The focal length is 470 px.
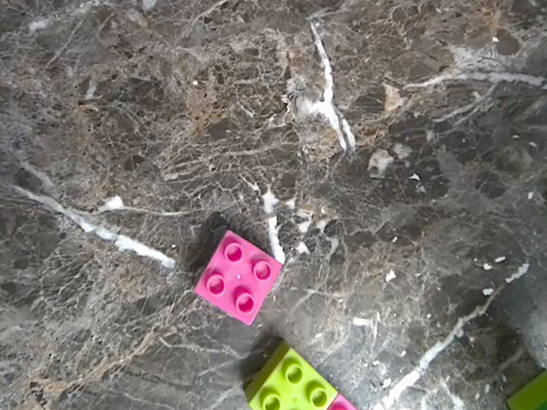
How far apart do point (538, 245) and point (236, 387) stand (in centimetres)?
19.0

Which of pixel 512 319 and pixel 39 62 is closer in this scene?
pixel 39 62

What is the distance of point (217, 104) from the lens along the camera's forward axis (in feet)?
0.831

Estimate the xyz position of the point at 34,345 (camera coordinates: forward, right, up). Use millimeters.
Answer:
(234, -112, -61)

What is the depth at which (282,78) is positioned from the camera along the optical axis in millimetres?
260

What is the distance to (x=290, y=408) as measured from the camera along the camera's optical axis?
23.2 centimetres

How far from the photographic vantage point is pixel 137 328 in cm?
24.1

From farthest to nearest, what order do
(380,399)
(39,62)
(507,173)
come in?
(507,173) > (380,399) > (39,62)

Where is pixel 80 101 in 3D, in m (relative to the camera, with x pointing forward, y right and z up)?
(0.242, -0.098, 0.050)

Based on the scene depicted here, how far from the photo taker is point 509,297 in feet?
0.906

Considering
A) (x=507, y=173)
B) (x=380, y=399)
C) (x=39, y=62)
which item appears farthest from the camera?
(x=507, y=173)

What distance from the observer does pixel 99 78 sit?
0.244 metres

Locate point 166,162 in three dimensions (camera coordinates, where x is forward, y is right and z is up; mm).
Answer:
(247, -55, 21)

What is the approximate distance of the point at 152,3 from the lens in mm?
250

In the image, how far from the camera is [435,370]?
0.266m

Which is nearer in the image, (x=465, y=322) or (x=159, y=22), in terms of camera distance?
(x=159, y=22)

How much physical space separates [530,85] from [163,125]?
22.3cm

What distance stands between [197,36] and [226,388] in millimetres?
172

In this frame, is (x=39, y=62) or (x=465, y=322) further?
(x=465, y=322)

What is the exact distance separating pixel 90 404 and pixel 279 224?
121 millimetres

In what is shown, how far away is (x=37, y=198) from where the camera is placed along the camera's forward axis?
0.237 m

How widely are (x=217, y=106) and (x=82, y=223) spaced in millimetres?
87

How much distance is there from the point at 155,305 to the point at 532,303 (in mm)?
213
